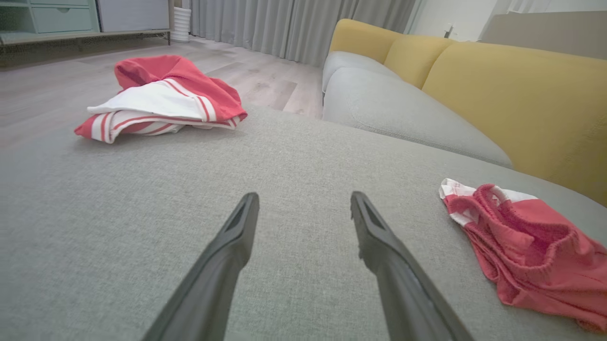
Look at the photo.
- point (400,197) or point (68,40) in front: Point (400,197).
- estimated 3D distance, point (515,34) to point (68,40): 3087mm.
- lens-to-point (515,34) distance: 1248mm.
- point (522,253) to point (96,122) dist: 435mm.
